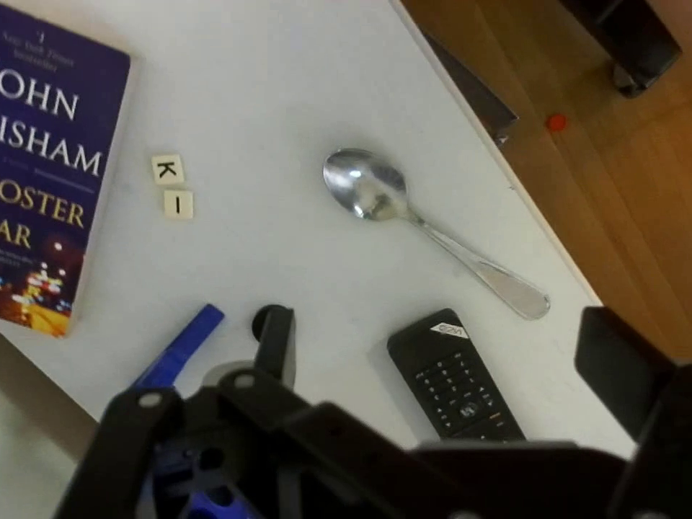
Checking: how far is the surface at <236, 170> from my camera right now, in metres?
0.354

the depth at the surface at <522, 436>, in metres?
0.377

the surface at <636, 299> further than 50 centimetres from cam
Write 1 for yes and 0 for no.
1

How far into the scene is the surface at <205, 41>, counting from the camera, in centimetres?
33.0

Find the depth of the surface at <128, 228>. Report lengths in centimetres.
36.3

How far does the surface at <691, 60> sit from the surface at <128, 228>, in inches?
38.1

